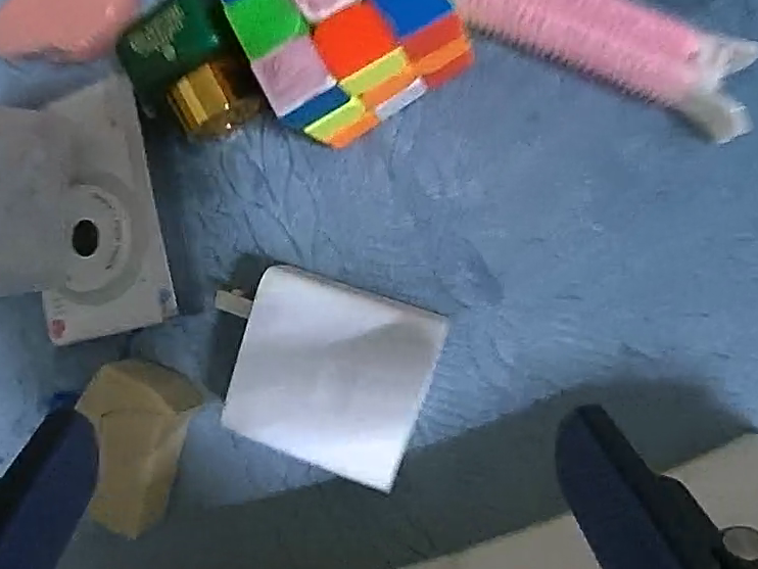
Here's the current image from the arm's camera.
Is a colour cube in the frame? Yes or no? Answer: Yes
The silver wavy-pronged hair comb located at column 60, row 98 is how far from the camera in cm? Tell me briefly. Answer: No silver wavy-pronged hair comb in view, so I can't say.
